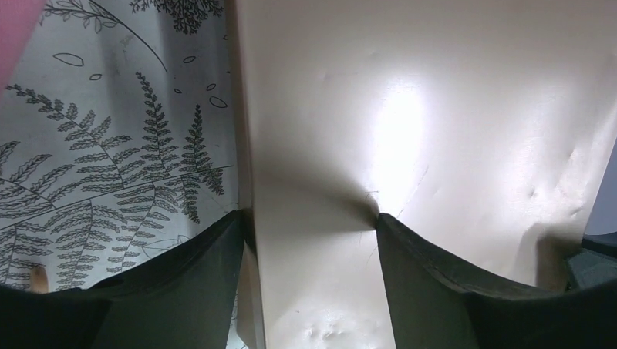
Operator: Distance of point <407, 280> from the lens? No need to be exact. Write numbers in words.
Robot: Ten centimetres
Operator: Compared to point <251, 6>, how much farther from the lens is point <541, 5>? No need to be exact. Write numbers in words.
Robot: Four centimetres
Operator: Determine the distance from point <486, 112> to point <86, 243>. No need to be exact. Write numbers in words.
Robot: Nineteen centimetres
